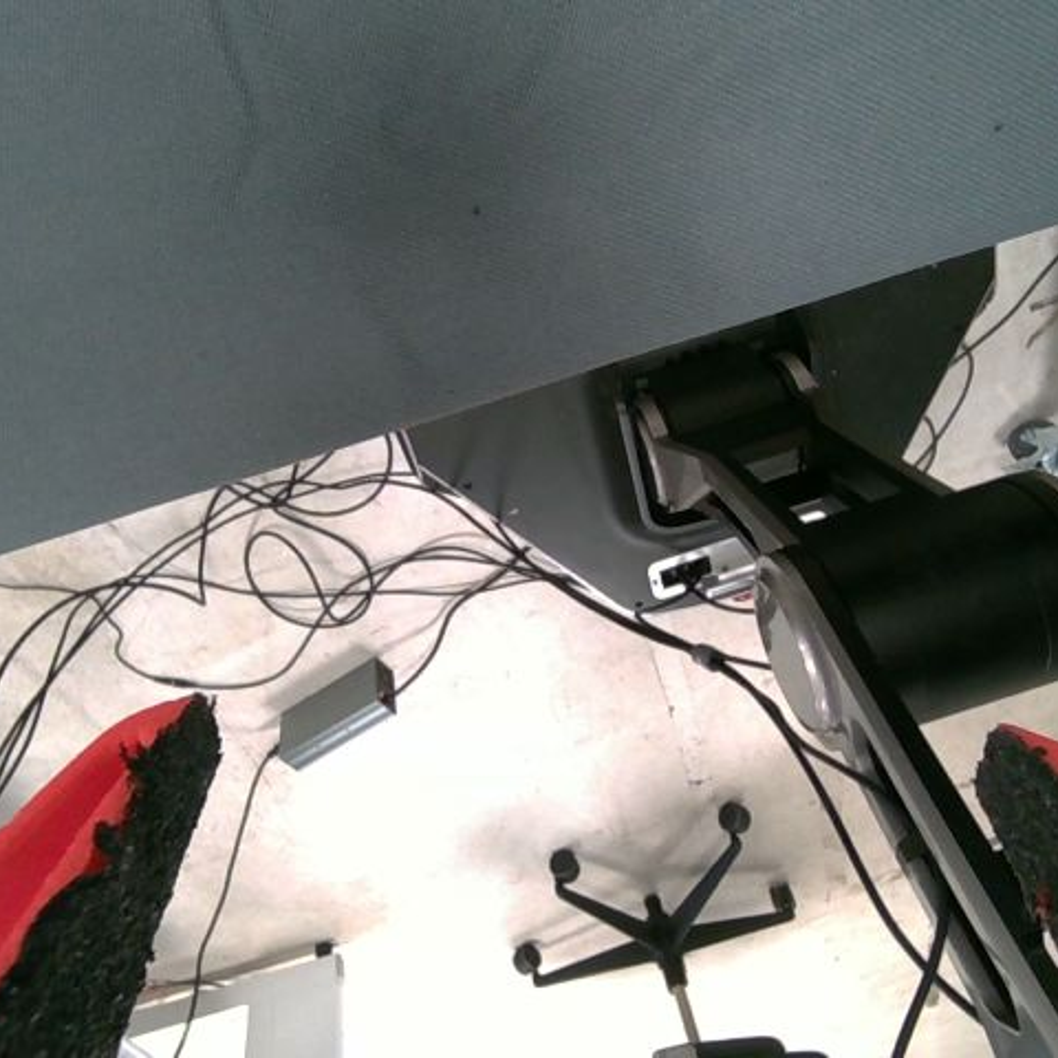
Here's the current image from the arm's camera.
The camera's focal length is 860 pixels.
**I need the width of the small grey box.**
0.09 meters

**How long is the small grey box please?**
0.23 meters

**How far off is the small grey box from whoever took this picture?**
1.42 meters

